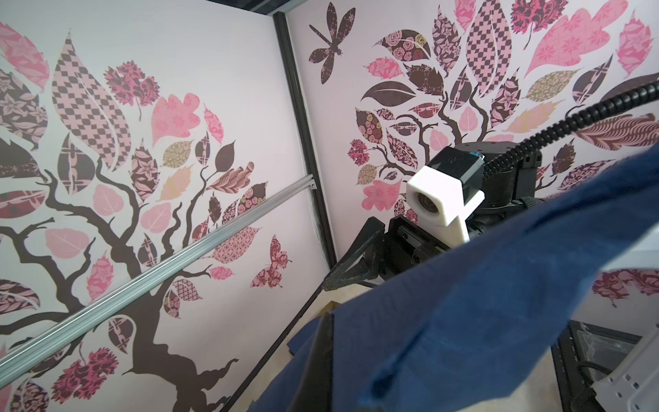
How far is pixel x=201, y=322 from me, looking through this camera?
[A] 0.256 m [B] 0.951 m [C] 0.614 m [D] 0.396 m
[C] 0.614 m
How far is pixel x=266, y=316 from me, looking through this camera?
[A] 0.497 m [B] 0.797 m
[B] 0.797 m
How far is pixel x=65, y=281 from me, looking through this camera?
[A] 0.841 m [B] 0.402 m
[B] 0.402 m
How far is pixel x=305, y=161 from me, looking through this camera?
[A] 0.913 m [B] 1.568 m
[A] 0.913 m
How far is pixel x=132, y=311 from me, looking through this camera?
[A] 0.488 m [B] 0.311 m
[A] 0.488 m
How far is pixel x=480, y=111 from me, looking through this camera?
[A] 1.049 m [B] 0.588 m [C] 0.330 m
[B] 0.588 m
